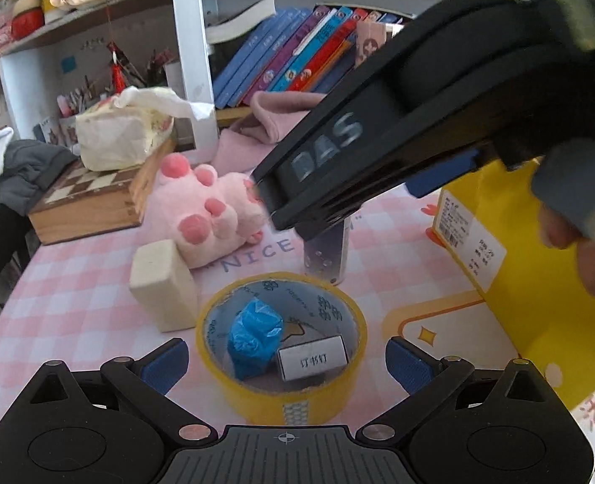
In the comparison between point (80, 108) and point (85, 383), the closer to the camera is point (85, 383).
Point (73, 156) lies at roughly 43.2cm from the camera.
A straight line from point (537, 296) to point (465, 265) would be 8.5cm long.
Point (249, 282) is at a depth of 18.5cm.
